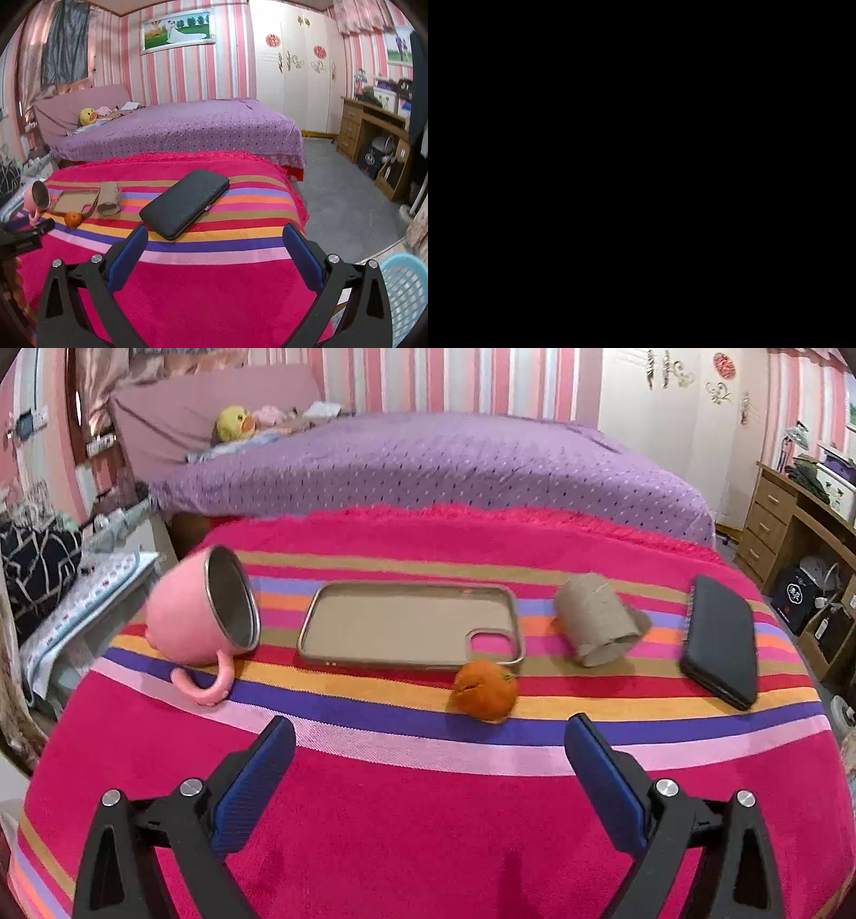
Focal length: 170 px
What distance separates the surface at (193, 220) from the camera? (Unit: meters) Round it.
0.2 meters.
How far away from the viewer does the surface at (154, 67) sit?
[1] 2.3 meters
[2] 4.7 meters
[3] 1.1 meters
[1] 2.3 meters
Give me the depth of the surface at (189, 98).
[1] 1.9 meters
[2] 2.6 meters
[2] 2.6 meters
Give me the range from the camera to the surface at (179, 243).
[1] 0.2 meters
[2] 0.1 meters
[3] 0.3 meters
[1] 0.2 meters
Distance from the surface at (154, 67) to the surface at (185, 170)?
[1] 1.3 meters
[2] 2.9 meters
[2] 2.9 meters
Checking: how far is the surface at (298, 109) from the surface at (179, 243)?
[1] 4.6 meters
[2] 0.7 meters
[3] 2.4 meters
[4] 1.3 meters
[3] 2.4 meters
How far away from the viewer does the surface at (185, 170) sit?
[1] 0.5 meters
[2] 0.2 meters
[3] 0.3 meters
[3] 0.3 meters
